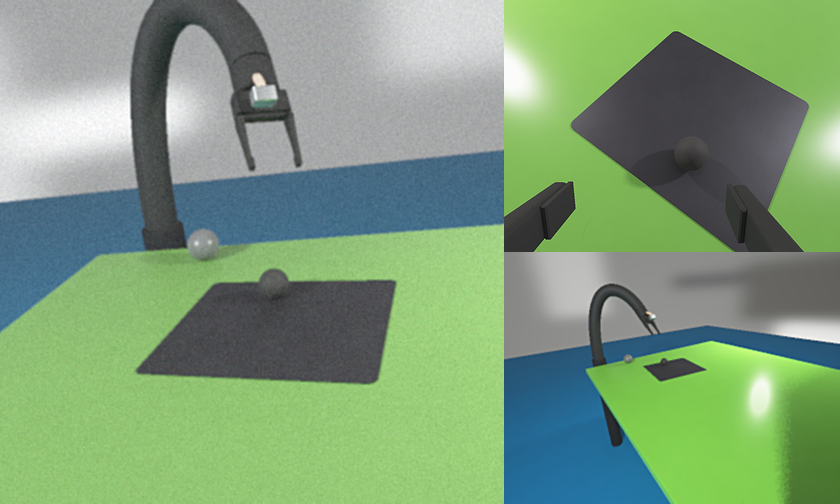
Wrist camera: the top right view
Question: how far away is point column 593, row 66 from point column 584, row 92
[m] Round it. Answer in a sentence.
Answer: The actual distance between point column 584, row 92 and point column 593, row 66 is close to 0.06 m.

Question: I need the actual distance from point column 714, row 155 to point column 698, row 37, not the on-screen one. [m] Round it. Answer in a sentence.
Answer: The distance of point column 714, row 155 from point column 698, row 37 is about 0.25 m.

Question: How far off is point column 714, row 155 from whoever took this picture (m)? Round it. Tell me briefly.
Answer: Point column 714, row 155 is at a depth of 0.28 m.

